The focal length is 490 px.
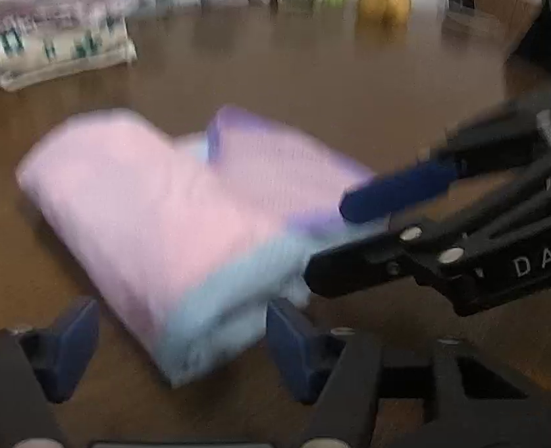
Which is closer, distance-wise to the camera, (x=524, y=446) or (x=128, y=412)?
(x=524, y=446)

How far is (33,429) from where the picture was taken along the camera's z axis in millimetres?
62

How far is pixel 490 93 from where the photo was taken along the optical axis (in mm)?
506

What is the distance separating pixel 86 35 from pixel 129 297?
361mm

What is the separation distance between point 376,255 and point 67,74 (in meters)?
0.398

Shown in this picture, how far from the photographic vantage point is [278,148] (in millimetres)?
337

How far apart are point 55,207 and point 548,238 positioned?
0.205m

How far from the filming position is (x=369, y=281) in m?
0.182

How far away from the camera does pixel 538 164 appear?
16.1 cm

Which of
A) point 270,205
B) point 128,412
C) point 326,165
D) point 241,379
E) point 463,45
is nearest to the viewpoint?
point 128,412

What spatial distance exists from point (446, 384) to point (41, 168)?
221 millimetres

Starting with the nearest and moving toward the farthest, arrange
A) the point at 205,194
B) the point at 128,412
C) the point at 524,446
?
the point at 524,446 → the point at 128,412 → the point at 205,194

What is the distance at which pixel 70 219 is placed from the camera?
0.688 ft

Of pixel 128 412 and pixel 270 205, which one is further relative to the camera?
pixel 270 205

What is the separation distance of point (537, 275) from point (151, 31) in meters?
0.575

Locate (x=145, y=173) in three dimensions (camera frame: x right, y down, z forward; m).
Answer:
(-0.060, -0.023, 0.220)

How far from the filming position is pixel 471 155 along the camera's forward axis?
8.12 inches

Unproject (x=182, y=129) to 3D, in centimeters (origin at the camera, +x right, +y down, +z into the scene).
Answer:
(-6.9, -7.1, 35.9)

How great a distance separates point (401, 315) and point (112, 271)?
134mm

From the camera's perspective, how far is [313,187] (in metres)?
0.303

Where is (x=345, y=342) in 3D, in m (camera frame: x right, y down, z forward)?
(0.015, 0.025, 0.102)

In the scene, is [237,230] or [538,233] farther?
[237,230]

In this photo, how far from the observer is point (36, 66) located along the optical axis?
1.374 feet
